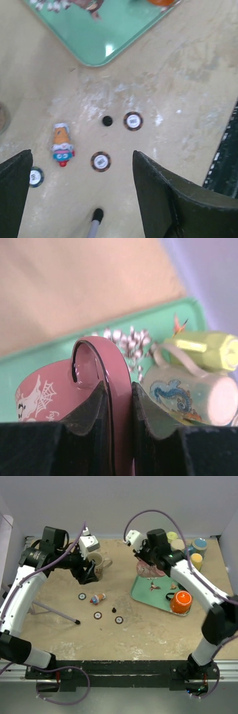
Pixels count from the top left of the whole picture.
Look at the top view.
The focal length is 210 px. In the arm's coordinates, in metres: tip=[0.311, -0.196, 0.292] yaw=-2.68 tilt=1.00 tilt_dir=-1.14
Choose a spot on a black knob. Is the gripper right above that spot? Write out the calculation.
Black knob: pixel (107, 121)
Where the gripper would land: (80, 154)
Gap right in the picture ≈ 0.052 m
Gap up in the picture ≈ 0.065 m
Picture right, in the arm's axes = (cos(yaw), sin(yaw)) = (cos(-2.68), sin(-2.68)) = (-0.895, -0.445)
Picture up, in the arm's axes = (-sin(yaw), cos(yaw)) = (0.445, -0.895)
Move = gap right × picture right + gap up × picture up = 0.052 × (-0.895, -0.445) + 0.065 × (0.445, -0.895) = (-0.018, -0.081) m
Goal = tip + move = (0.311, -0.196) + (-0.018, -0.081) = (0.293, -0.277) m
Distance to move = √((-0.018)² + (-0.081)²) = 0.083 m
Lined up (within 0.02 m)? 0.083 ≥ 0.02, so no
